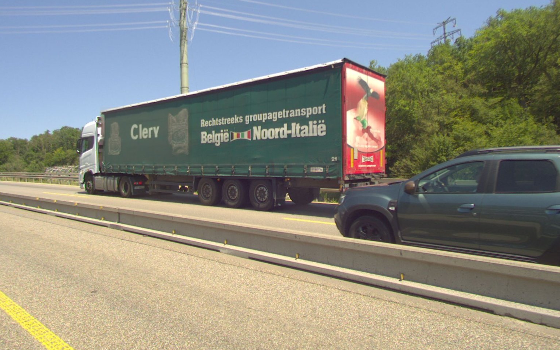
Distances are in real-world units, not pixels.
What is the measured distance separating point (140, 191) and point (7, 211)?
473 centimetres

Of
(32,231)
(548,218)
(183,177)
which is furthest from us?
(183,177)

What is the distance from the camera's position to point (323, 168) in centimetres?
968

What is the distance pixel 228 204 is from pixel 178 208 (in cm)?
182

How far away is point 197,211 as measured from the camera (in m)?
11.7

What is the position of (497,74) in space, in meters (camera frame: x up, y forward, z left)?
(14.95, 56.29, -33.24)

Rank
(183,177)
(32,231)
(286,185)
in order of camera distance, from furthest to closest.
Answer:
1. (183,177)
2. (286,185)
3. (32,231)

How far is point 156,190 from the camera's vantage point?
15.6 meters

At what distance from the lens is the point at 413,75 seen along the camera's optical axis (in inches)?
403

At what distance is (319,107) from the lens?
9.74 m

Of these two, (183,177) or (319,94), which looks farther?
(183,177)

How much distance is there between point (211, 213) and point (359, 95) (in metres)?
5.51

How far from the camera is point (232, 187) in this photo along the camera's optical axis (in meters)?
11.9

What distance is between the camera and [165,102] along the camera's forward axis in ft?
46.6

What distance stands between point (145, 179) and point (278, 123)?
25.4 feet

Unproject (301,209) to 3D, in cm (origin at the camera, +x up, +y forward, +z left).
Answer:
(-97, 1042, -60)

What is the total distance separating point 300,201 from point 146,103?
28.2ft

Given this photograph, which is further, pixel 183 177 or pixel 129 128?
pixel 129 128

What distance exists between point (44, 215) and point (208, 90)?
6.53 meters

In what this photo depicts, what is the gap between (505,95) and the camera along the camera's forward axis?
201ft

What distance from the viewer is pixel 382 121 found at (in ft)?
28.5

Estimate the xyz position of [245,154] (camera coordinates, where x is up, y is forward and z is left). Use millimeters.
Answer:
(615, 11470, 1095)

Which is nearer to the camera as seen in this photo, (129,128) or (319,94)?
(319,94)
